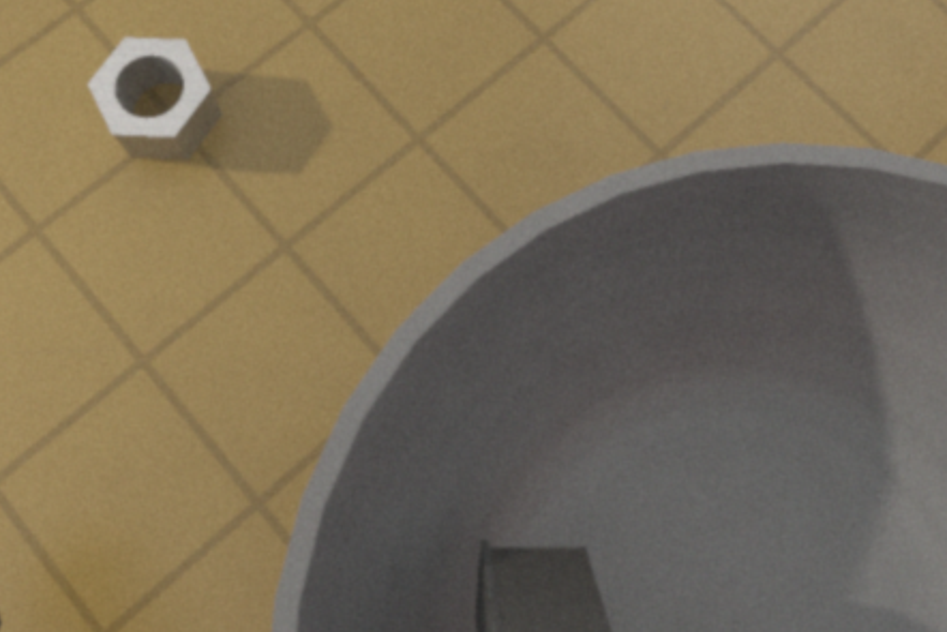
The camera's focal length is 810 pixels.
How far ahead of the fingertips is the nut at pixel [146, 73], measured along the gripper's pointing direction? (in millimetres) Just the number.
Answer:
73
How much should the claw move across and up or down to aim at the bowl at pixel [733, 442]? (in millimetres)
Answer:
right 81 and up 4
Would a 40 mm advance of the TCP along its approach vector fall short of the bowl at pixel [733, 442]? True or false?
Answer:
false
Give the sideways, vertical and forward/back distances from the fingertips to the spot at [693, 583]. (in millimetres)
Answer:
right 72, down 14 and forward 11
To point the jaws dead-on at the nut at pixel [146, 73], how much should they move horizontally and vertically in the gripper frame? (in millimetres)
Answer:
left 23 and up 57
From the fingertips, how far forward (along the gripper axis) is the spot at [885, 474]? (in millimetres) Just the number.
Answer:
21
